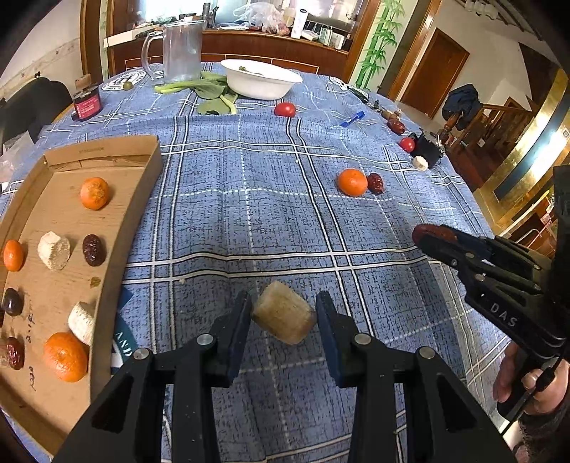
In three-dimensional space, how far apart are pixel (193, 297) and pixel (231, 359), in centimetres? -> ~8.8 centimetres
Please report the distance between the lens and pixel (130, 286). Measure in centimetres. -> ~13.5 centimetres
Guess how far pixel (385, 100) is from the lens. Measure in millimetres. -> ~517 millimetres
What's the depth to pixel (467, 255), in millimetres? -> ~109 millimetres
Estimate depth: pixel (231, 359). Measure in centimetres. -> ~6.8 centimetres
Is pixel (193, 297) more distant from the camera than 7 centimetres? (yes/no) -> Yes
